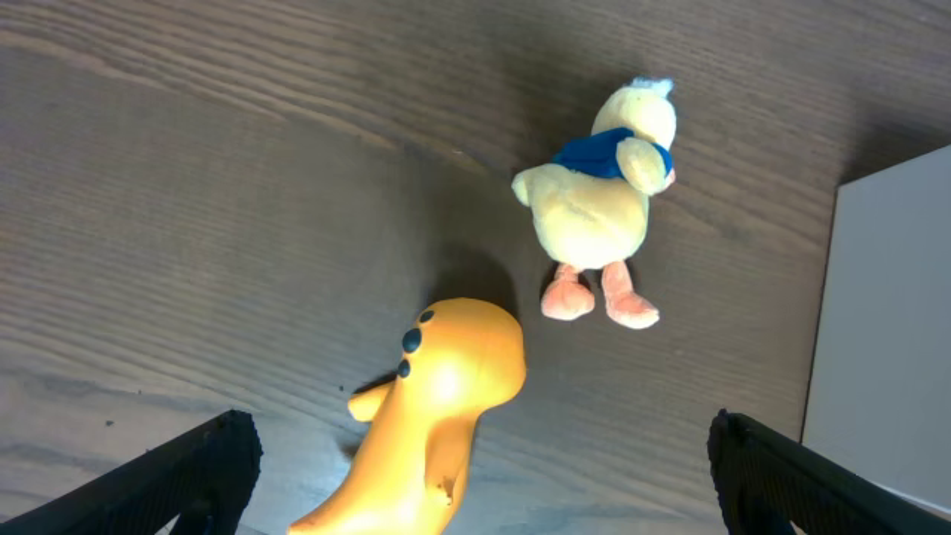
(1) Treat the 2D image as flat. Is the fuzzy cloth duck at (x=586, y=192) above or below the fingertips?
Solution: In the 2D image, the fuzzy cloth duck at (x=586, y=192) is above the fingertips.
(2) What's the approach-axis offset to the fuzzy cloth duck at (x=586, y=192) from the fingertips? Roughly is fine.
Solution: 18 centimeters.
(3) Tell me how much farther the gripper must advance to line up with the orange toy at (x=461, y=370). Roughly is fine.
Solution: The orange toy at (x=461, y=370): 12 centimeters.
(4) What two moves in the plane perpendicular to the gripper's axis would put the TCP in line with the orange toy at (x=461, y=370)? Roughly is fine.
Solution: The gripper should go 1 centimeter to the left and 8 centimeters down.
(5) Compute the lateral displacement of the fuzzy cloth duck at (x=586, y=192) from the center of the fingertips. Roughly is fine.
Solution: Should be 6 centimeters to the right.
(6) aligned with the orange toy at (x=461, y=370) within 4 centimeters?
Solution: no
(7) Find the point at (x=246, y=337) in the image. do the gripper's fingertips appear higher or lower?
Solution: The gripper's fingertips are lower in the image.
